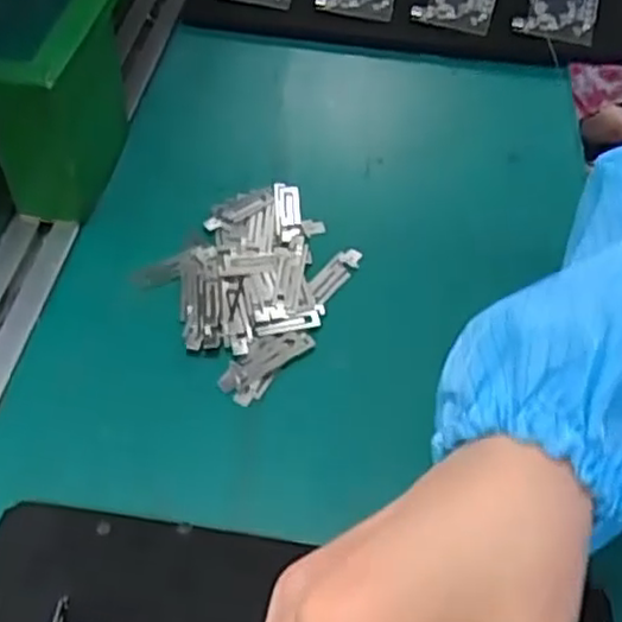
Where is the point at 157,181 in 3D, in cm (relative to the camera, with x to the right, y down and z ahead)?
(-10.5, -8.9, 54.2)

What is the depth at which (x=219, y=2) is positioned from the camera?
60.1cm

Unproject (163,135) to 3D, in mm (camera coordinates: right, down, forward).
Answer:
(-102, -121, 546)

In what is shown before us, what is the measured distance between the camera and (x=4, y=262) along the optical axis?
449mm

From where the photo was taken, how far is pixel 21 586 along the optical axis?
1.090 ft

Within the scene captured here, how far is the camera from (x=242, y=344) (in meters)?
0.419

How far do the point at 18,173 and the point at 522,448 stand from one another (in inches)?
12.27

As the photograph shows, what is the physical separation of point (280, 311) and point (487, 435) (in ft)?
0.627

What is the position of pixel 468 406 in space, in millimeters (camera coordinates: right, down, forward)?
(50, 30, 267)

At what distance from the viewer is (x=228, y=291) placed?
439 millimetres

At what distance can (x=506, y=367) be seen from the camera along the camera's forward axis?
10.22 inches

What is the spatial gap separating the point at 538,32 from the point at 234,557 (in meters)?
0.428

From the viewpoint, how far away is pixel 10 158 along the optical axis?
1.391ft

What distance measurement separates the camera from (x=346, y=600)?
0.706 feet

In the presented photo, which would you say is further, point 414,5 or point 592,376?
point 414,5

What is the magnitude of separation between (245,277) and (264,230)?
0.042 metres

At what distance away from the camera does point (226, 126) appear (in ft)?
1.855

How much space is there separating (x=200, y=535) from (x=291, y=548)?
0.039m

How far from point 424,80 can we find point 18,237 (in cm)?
30.5
